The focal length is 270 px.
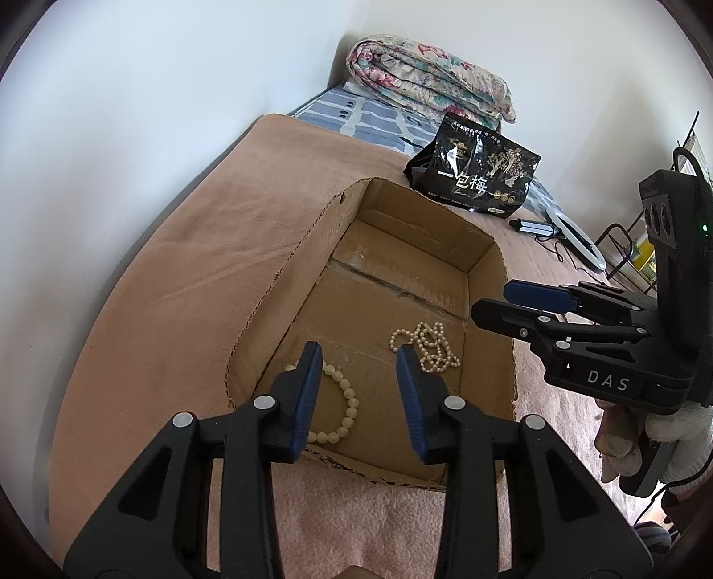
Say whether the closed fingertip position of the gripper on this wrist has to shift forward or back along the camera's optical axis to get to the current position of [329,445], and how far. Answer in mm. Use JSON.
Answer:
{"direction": "forward", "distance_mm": 29}

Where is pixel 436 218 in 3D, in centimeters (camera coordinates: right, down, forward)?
(8.9, -7.1, 29.5)

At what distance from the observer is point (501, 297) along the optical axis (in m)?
0.23

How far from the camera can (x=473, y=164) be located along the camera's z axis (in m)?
0.40

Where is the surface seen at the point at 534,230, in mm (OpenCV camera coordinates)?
(372, -105, 484)

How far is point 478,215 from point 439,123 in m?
0.76

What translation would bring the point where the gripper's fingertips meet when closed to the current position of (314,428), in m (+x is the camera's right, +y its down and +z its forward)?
(-0.028, 0.064, 0.032)

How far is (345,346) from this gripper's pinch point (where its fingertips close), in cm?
8.6

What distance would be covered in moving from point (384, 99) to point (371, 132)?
19.01 inches

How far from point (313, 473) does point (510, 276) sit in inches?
14.20

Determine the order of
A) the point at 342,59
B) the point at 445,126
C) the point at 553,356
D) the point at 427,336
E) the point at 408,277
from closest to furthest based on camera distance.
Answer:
1. the point at 553,356
2. the point at 427,336
3. the point at 408,277
4. the point at 445,126
5. the point at 342,59

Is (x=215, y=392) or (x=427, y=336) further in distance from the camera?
(x=427, y=336)

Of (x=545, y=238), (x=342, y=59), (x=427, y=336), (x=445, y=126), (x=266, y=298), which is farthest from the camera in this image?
(x=342, y=59)

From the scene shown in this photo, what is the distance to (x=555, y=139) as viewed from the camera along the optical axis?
50.61 inches

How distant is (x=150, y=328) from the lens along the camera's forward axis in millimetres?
171

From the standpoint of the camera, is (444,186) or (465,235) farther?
(444,186)

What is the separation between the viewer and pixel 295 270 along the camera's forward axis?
19.0 cm

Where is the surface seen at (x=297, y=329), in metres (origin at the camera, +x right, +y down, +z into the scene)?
(-0.047, 0.038, 0.210)

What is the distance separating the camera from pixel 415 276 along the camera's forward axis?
0.942 ft

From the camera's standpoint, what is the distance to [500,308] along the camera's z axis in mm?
144

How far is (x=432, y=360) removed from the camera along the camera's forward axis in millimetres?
228

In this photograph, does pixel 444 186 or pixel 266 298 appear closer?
pixel 266 298

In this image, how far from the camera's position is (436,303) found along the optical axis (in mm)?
270

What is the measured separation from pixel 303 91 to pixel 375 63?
0.44m

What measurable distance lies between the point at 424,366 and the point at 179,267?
0.771ft

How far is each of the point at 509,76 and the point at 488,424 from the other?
1.79 metres

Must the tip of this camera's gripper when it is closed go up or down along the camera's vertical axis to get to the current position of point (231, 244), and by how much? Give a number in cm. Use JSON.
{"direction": "up", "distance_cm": 7.1}
